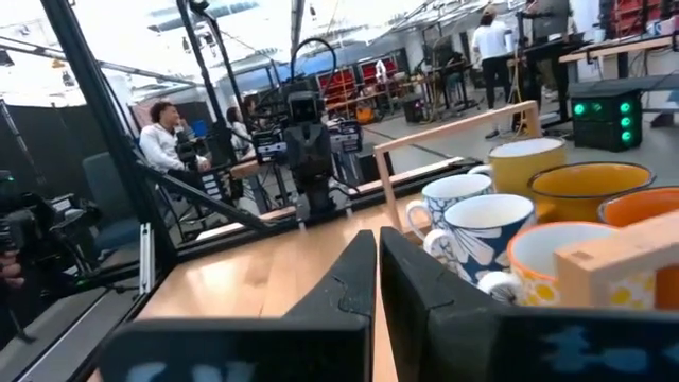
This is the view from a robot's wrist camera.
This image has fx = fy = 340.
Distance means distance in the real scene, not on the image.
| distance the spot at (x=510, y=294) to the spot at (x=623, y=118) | 365.9 cm |
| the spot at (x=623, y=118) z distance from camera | 296.1 cm |
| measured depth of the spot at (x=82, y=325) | 59.5 cm |
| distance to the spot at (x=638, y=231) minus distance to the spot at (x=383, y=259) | 5.2 cm |
